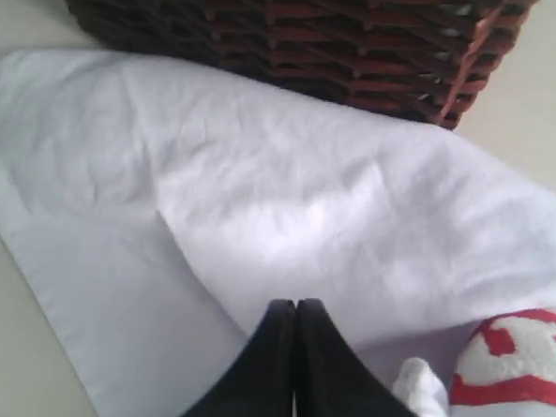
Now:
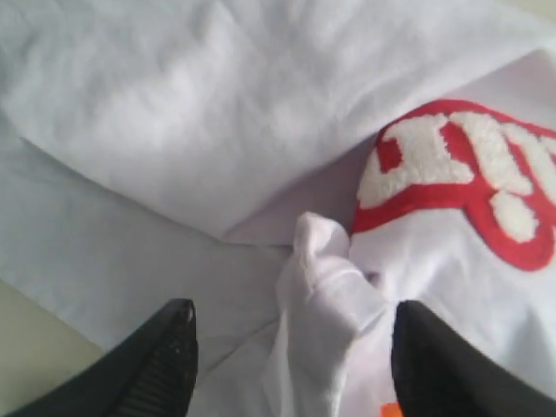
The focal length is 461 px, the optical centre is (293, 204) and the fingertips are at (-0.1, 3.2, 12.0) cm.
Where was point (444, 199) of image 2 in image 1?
out of view
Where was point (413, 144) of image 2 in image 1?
[527, 340]
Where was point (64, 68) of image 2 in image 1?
[221, 172]
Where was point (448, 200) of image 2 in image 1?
out of view
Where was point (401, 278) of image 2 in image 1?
out of view
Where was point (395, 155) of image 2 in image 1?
[507, 343]
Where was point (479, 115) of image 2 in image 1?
out of view
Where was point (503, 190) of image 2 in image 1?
out of view
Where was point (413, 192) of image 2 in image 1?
[531, 382]
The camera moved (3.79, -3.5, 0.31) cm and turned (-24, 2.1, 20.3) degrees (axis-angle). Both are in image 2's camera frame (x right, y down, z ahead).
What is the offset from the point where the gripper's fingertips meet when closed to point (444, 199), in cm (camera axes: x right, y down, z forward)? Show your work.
Match in image 1: out of view, so can't triangulate
Estimated depth ≈ 16.5 cm
Right of the camera = (x − centre x) × depth / focal length = (444 − 293) × 16.5 / 461 = 5.4 cm
Down from the camera = (y − centre y) × depth / focal length = (199 − 204) × 16.5 / 461 = -0.2 cm
From the fingertips = (right, down, depth) − fingertips = (5.4, -0.2, 16.5) − (-0.1, 3.2, 12.0) = (5.5, -3.4, 4.5) cm
Is that point where the fingertips would close? no
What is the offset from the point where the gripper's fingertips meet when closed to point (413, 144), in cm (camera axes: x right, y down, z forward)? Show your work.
Match in image 1: (527, 340)
Lens distortion: small
Corrected for the turn = (527, 340) rotated by (24, -2.1, -20.3) degrees = (505, 61)
Disparity in x = 505 − 413 = 92 px
Pixels from centre = 505 − 293 = 212 px
Depth = (focal length × move right − pixels from centre × move ahead) / disparity = (461 × 3.79 − 212 × 0.31) / 92 = (1747.19 − 65.72) / 92 = 1681.47 / 92 = 18.3 cm
Right of the camera = (x − centre x) × depth / focal length = (413 − 293) × 18.3 / 461 = 4.8 cm
Down from the camera = (y − centre y) × depth / focal length = (144 − 204) × 18.3 / 461 = -2.4 cm
From the fingertips = (right, down, depth) − fingertips = (4.8, -2.4, 18.3) − (-0.1, 3.2, 12.0) = (4.9, -5.6, 6.3) cm
Is that point where the fingertips would close? no
